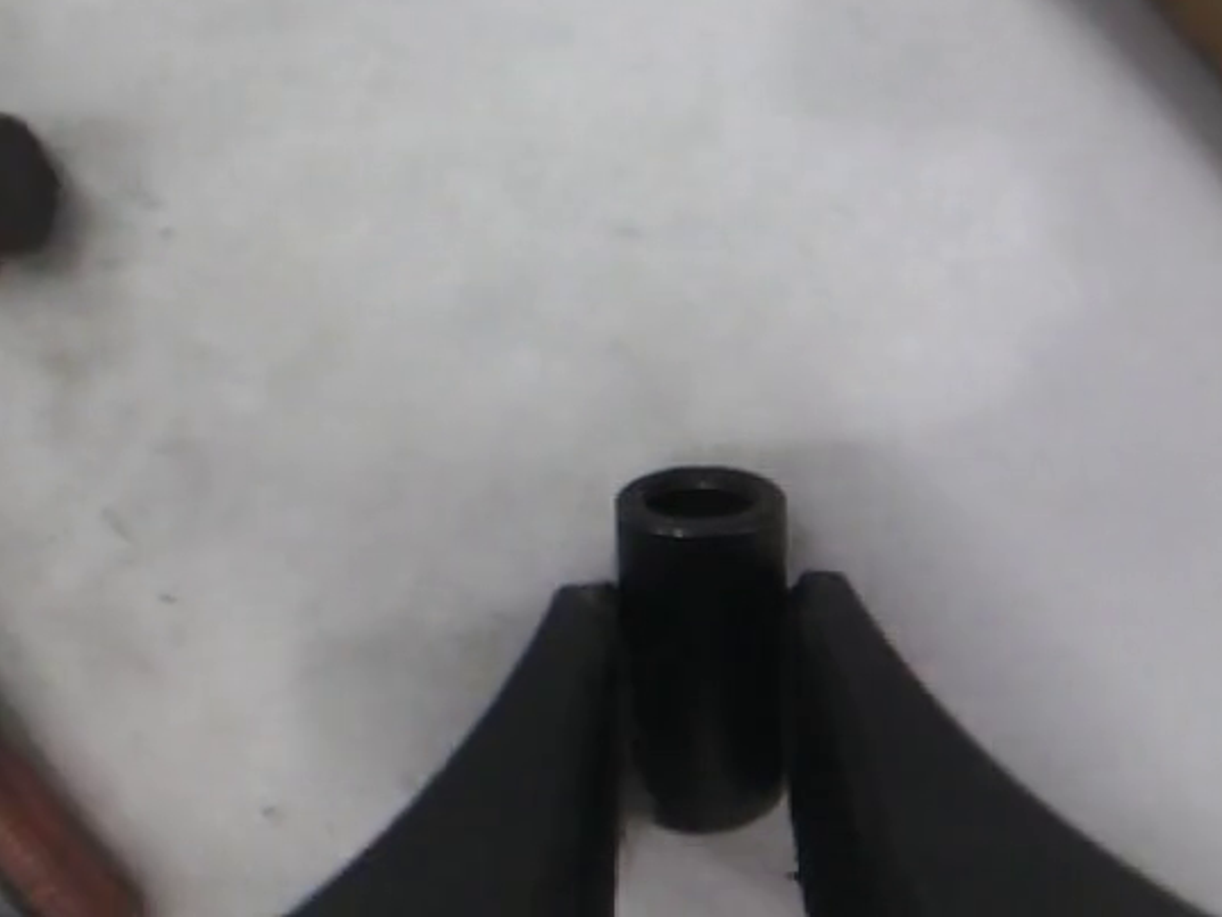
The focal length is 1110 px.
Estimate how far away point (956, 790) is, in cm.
7.8
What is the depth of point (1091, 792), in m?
0.140
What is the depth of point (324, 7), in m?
0.113
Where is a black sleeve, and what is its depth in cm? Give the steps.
Location: (704, 679)
Edges: (700, 467), (700, 833)
Apparent span = 833 - 467 = 366 px
Actual span: about 3.6 cm
Distance = focal length * actual span / apparent span = 1110 * 3.6 / 366 = 10.9 cm
